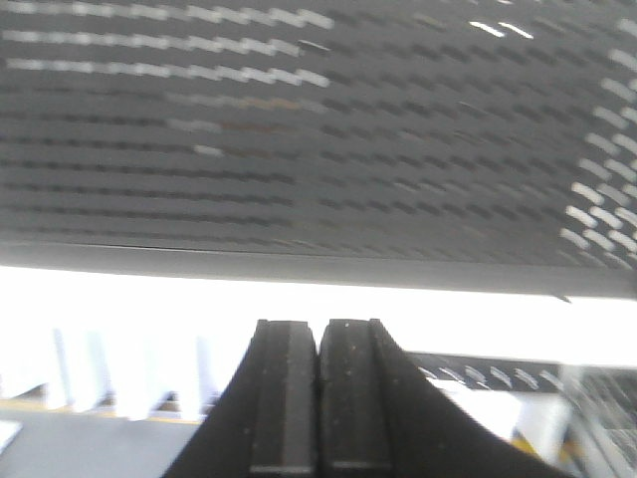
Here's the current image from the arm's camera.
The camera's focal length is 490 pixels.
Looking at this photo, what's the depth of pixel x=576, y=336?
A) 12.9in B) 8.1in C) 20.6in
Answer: A)
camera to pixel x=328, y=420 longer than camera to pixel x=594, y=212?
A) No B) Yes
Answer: A)
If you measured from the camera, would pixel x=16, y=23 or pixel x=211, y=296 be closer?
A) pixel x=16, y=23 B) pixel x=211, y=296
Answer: A)
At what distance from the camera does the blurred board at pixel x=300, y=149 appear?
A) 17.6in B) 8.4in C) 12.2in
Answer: C)
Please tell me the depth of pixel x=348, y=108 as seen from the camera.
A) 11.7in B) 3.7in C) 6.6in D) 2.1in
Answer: A)
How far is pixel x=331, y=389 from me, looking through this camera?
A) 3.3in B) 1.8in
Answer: A)
